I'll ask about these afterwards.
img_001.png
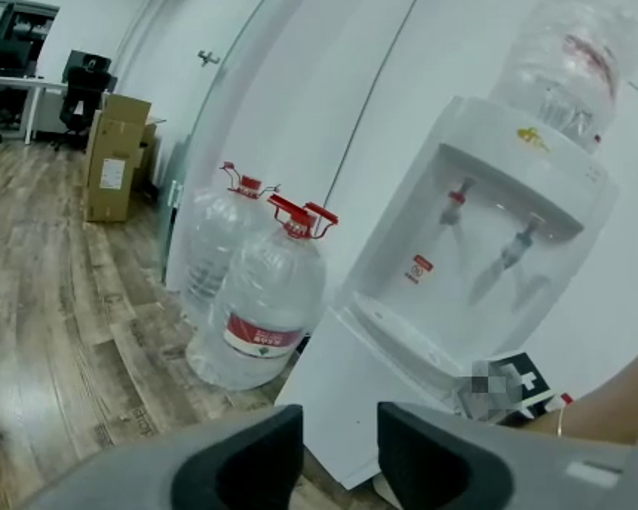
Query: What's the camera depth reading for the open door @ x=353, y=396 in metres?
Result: 0.383 m
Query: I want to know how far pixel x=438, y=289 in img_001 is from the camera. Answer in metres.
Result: 0.335 m
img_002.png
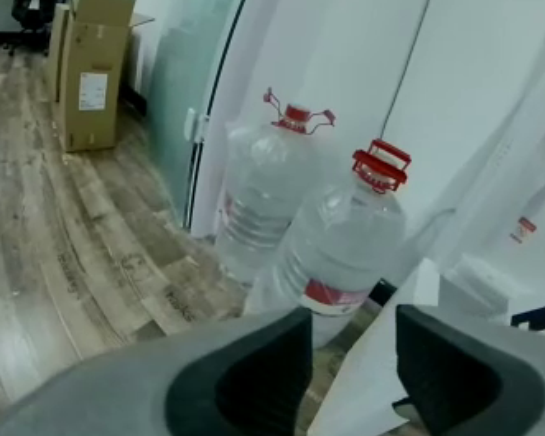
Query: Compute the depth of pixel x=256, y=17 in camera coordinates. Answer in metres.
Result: 0.508 m
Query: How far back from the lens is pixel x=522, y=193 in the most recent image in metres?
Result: 0.266 m
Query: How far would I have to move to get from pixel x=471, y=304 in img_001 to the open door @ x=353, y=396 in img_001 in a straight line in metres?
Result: 0.286 m
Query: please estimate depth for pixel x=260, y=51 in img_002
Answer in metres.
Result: 0.581 m
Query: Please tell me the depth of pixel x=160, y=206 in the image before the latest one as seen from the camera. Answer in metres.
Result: 1.318 m
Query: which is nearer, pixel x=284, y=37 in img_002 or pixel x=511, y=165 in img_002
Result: pixel x=511, y=165 in img_002
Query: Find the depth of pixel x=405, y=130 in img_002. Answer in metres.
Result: 0.576 m
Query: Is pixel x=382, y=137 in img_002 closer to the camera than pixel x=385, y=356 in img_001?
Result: no
